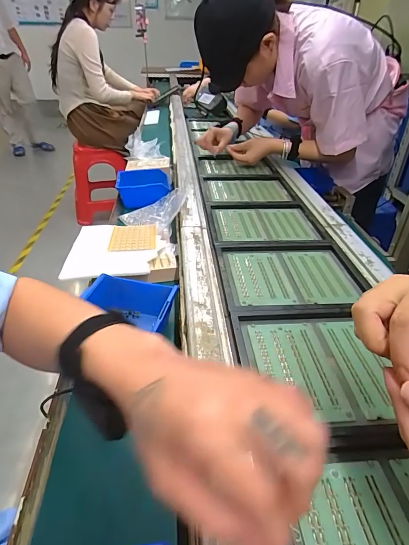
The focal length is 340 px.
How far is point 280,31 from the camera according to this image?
2.599 ft

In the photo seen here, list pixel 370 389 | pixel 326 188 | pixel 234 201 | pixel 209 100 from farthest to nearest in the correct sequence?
pixel 326 188 → pixel 209 100 → pixel 234 201 → pixel 370 389

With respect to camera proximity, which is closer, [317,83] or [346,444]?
[346,444]

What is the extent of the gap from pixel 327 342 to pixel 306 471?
282mm

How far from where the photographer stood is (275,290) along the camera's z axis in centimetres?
51.6

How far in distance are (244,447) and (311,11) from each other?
3.188 ft

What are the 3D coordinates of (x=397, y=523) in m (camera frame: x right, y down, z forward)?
(0.152, 0.198, 0.271)

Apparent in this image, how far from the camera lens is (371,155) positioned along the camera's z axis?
100.0 cm

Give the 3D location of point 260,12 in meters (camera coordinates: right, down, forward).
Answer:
(0.116, -0.544, 0.719)

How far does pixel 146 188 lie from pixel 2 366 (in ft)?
3.148

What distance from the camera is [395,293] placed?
262 millimetres

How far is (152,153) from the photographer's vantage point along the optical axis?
3.931 feet

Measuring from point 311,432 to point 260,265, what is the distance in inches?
15.95

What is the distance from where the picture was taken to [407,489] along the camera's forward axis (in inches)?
11.45

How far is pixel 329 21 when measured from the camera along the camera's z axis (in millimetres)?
798

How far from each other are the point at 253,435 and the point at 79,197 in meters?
2.186

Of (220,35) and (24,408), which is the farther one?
(24,408)

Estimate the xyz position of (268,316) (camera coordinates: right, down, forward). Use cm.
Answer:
(8.5, 5.9, 46.0)

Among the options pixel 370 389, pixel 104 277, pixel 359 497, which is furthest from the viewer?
pixel 104 277

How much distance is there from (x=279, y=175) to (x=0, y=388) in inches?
47.92

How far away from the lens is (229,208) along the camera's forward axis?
0.741m

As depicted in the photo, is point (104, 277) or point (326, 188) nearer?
point (104, 277)

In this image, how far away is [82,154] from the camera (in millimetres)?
2008
